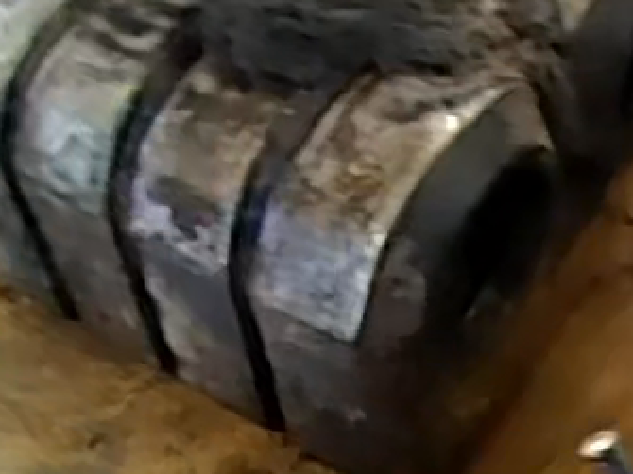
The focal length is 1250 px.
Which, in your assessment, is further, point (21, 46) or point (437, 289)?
point (21, 46)

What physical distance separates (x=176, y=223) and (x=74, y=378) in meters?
0.23

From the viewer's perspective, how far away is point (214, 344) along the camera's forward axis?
33.43 inches

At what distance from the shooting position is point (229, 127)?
76.4 centimetres

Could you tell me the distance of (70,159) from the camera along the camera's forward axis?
82.1 cm

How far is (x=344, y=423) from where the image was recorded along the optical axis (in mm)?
814

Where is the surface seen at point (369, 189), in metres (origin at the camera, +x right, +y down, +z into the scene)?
(0.030, -0.027, 0.715)

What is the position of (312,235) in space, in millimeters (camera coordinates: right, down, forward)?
(-2, -1, 727)

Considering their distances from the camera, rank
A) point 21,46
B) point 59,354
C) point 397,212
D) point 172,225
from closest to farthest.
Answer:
1. point 397,212
2. point 172,225
3. point 21,46
4. point 59,354

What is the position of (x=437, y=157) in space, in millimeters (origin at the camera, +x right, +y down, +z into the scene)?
(70, -46, 716)

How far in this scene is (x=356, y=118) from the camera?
2.440 ft

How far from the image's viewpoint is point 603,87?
2.798 ft

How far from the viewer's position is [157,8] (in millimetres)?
838

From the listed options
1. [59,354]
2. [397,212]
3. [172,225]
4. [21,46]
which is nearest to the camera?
[397,212]

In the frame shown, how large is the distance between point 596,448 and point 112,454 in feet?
1.98

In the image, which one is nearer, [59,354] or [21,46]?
[21,46]

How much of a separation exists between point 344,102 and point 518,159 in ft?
0.36

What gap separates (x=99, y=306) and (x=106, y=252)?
8.3 cm

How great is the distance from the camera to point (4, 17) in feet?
2.90

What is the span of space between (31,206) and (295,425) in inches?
9.45

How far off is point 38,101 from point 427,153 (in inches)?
11.13

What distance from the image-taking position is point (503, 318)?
2.912 feet

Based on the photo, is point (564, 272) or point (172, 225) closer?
point (172, 225)
